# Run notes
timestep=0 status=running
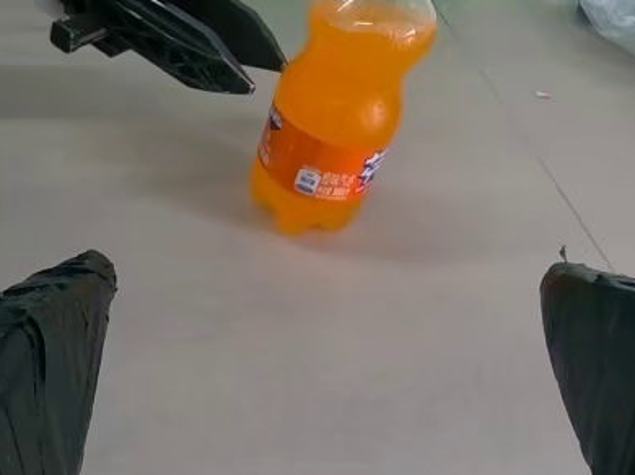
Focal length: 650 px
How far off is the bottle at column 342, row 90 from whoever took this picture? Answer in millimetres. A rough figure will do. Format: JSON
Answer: {"result_mm": 271}
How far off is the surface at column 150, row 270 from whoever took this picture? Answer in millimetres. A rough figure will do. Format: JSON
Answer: {"result_mm": 300}
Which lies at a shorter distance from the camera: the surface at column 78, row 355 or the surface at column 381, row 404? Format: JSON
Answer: {"result": "surface at column 78, row 355"}
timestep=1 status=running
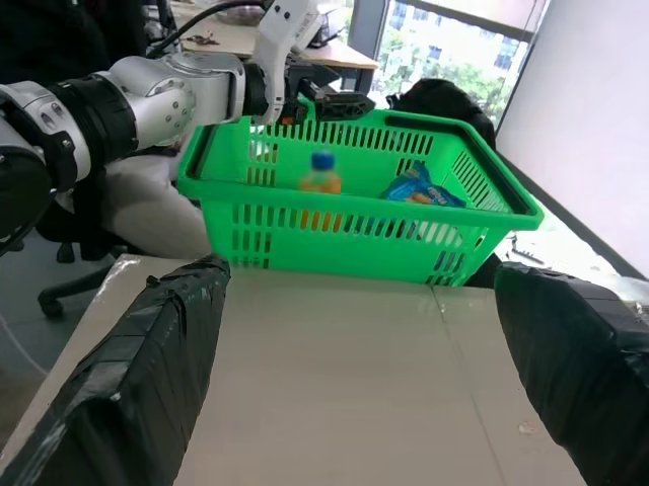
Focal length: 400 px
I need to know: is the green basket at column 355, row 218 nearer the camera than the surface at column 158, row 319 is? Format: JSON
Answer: {"result": false}
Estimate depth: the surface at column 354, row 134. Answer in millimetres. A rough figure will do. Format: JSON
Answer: {"result_mm": 634}
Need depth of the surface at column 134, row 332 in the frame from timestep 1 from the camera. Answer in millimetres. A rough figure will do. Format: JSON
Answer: {"result_mm": 64}
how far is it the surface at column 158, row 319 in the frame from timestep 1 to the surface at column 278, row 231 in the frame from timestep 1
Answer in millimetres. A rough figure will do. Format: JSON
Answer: {"result_mm": 358}
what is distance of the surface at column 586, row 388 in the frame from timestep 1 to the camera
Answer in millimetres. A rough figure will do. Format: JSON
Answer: {"result_mm": 67}
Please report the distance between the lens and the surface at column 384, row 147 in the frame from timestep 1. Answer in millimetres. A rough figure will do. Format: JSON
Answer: {"result_mm": 652}
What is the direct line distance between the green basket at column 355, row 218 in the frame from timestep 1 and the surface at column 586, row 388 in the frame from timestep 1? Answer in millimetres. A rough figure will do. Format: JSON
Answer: {"result_mm": 352}
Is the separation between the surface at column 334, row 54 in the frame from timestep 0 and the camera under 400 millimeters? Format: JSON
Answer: {"result": true}
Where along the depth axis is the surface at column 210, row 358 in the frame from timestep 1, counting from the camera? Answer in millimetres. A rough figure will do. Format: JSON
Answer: {"result_mm": 89}
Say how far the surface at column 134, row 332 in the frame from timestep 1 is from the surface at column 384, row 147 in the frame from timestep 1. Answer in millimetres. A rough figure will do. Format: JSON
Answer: {"result_mm": 627}
